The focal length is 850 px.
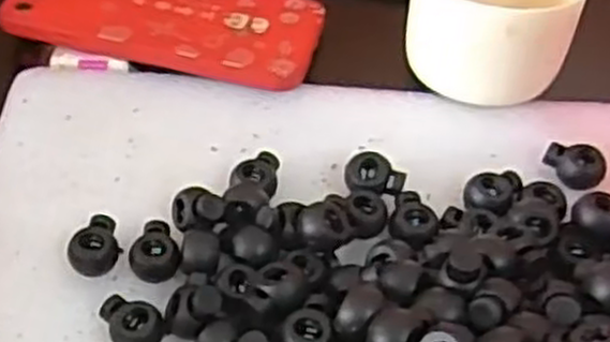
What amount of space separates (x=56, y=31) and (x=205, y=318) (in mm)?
162

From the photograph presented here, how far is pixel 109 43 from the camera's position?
0.361 meters

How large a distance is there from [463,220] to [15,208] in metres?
0.167

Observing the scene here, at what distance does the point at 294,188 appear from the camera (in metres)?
0.330

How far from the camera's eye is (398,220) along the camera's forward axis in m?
0.313

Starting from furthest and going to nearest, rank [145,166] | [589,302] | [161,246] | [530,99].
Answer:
1. [530,99]
2. [145,166]
3. [161,246]
4. [589,302]

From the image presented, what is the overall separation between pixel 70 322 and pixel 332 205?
0.100 m

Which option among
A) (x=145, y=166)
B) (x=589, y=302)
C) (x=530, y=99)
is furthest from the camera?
(x=530, y=99)

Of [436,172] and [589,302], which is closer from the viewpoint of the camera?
[589,302]

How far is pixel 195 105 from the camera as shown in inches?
13.99

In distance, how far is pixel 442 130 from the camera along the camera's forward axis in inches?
14.05

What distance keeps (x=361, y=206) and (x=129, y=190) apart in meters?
0.089

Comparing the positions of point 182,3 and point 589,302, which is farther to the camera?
point 182,3

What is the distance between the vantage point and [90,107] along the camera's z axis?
34.9cm

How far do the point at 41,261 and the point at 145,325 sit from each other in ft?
0.177

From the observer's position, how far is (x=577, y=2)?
35.3cm

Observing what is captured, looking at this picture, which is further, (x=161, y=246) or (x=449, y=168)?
(x=449, y=168)

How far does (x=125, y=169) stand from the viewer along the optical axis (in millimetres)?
332

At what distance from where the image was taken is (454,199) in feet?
1.099

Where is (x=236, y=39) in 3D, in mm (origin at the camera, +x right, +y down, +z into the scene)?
(-30, -57, 371)

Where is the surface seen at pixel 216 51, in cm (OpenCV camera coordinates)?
(-3.8, -5.1, 36.1)

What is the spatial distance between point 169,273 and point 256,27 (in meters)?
0.135

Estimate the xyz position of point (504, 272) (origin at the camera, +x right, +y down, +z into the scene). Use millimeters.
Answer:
(64, 33, 284)
